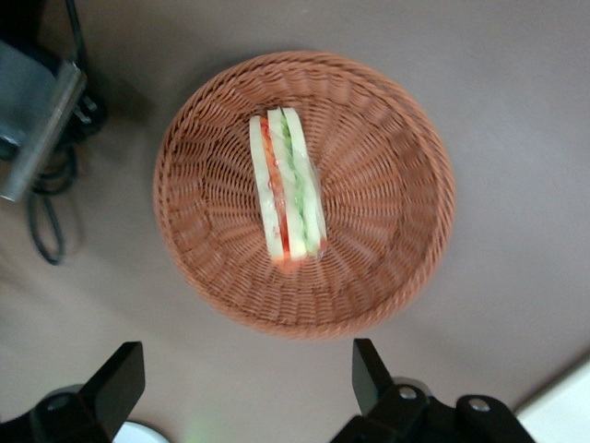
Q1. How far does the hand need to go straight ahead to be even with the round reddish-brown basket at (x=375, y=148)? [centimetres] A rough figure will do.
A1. About 21 centimetres along the axis.

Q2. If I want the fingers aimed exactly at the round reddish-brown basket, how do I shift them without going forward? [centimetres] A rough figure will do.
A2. Go 9 centimetres right and 10 centimetres up.

